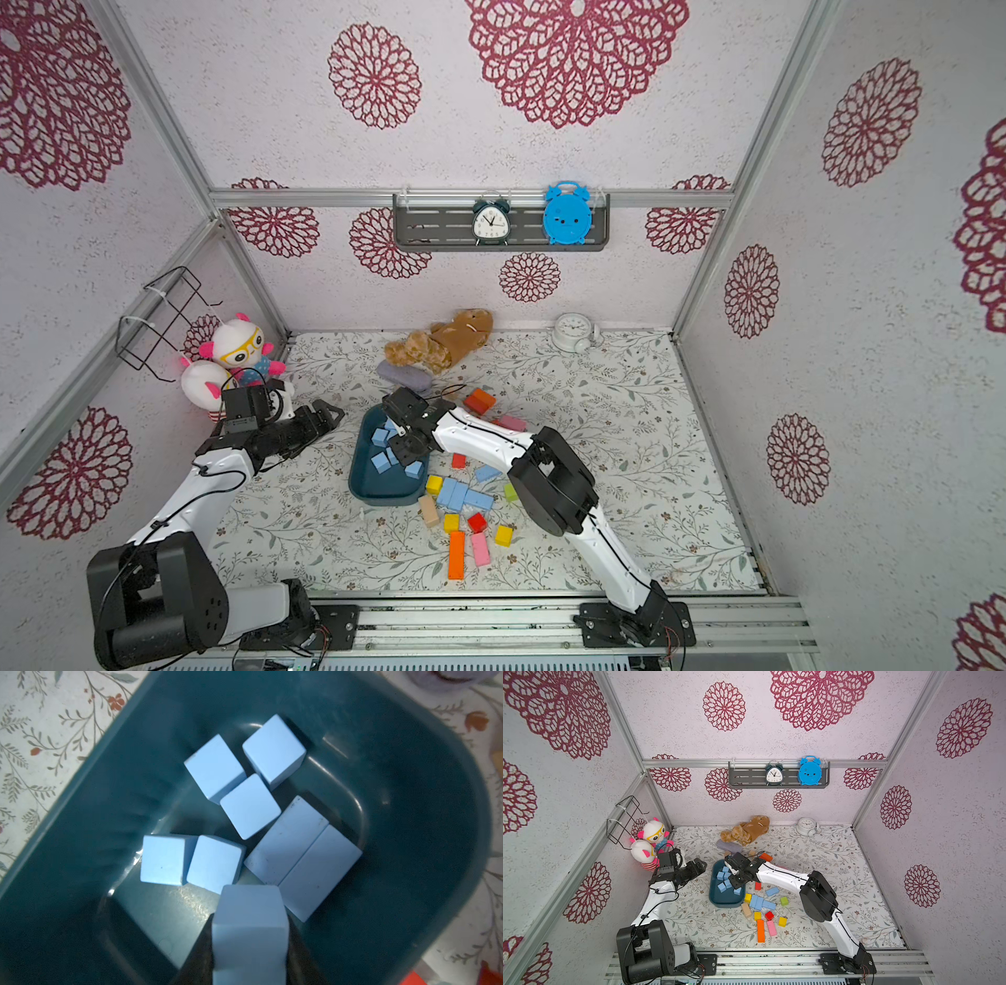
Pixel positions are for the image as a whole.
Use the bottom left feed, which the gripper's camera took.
**Question:** Could you tell me the side and height adjustment to line the gripper up with the dark teal tray at (x=407, y=753)?
**Answer:** Move 0.076m right and 0.079m up.

**Question:** Approach-axis distance from fingertips to the dark teal tray at (x=407, y=753), please.
**Answer:** About 0.029m, forward only.

